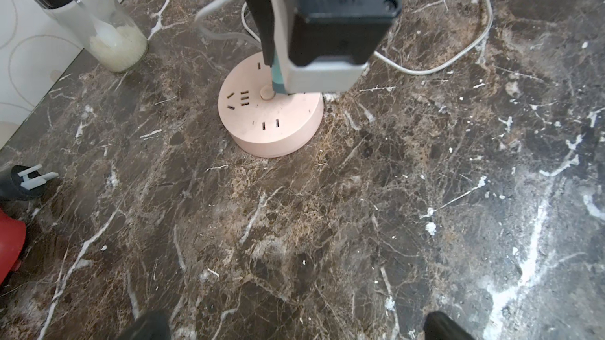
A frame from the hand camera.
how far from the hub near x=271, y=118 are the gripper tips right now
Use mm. 175
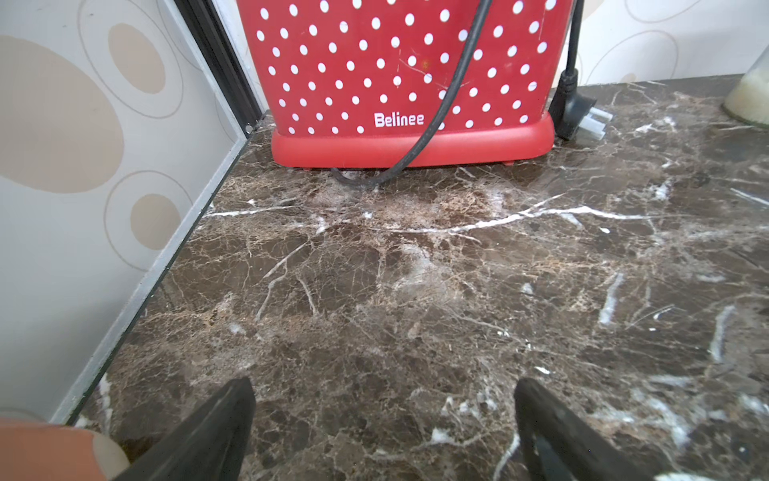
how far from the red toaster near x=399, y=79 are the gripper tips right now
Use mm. 206
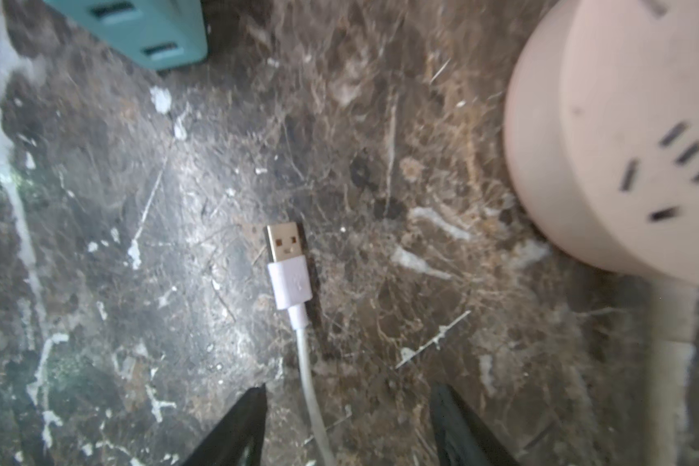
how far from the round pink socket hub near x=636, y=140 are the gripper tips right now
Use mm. 110
